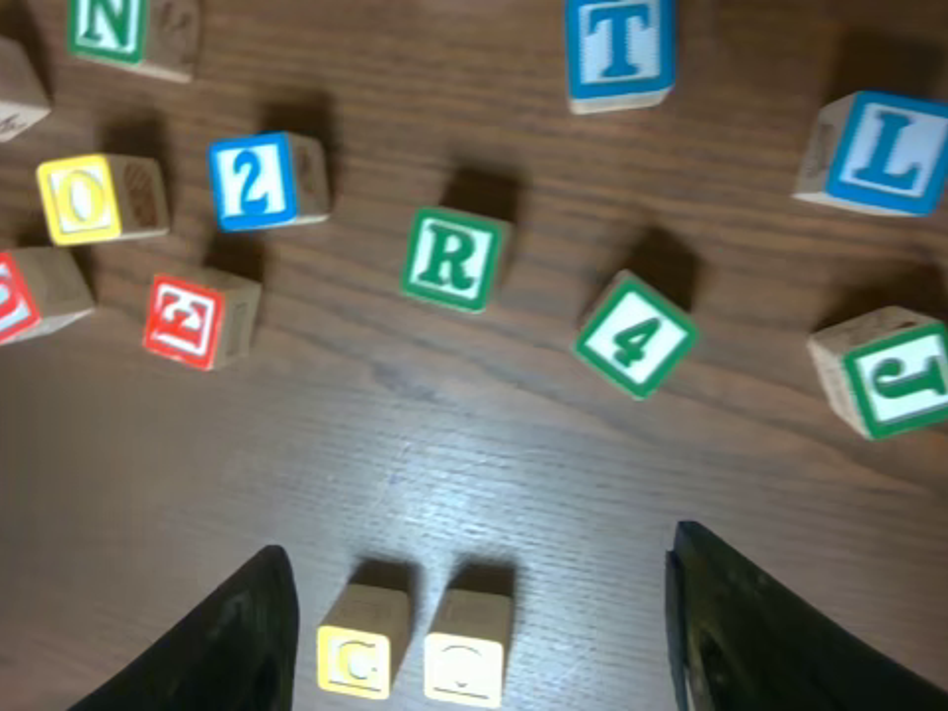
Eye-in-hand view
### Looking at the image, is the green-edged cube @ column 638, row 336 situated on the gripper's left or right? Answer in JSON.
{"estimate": "right"}

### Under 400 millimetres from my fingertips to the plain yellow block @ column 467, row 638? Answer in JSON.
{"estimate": true}

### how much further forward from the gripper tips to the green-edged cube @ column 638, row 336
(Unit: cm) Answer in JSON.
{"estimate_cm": 11.7}

